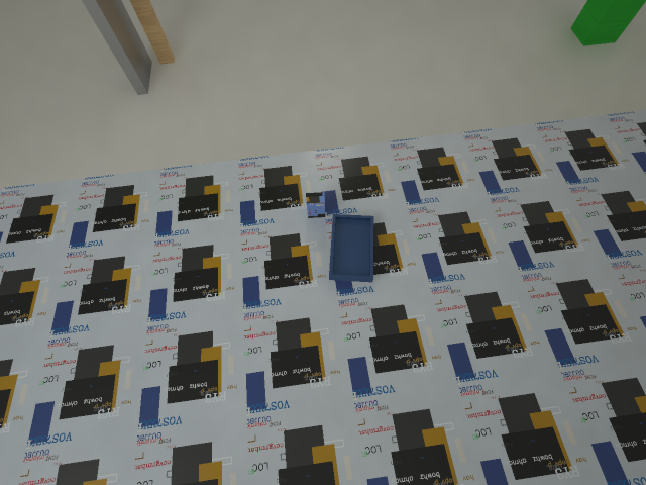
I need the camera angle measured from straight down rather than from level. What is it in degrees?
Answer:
Approximately 27 degrees.
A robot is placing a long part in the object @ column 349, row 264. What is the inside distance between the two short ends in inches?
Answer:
Approximately 5 inches.
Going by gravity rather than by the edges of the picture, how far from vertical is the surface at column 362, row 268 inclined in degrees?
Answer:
Approximately 90 degrees.
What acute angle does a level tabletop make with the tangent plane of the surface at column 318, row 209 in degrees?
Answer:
Approximately 90 degrees.
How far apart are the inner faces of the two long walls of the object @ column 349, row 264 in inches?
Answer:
Approximately 3 inches.
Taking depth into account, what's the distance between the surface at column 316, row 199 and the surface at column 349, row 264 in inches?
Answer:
Approximately 5 inches.
